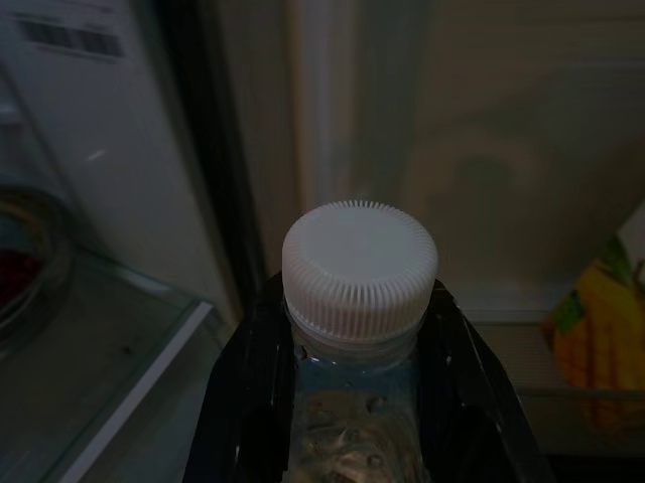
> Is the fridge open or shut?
The fridge is open.
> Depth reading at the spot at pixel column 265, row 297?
8.0 centimetres
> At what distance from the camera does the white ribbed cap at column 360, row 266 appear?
6.8 centimetres
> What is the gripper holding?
a clear bottle
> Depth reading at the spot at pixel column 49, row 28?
24.3 centimetres
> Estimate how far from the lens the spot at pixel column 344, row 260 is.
7.0 centimetres
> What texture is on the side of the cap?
fine vertical ridges
